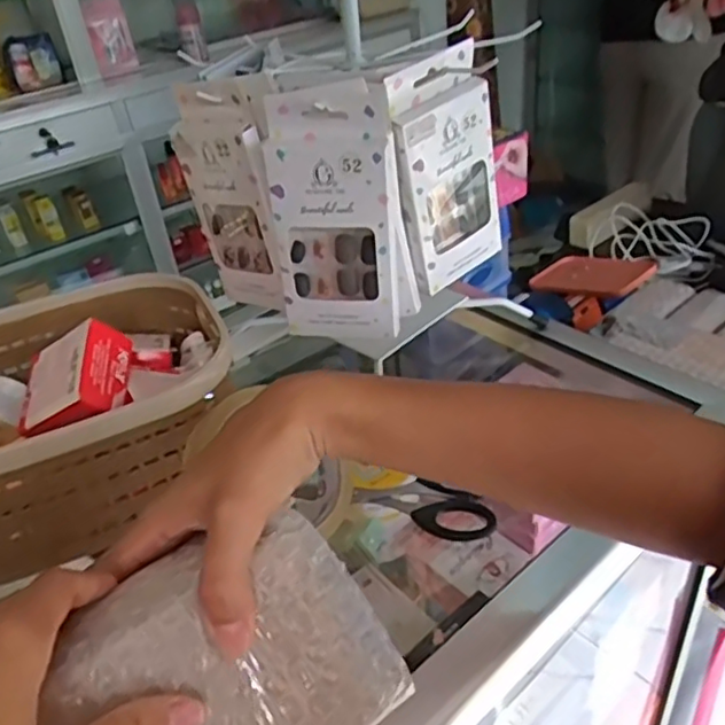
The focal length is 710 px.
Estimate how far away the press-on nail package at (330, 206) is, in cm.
41.0
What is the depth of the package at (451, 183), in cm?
44.6
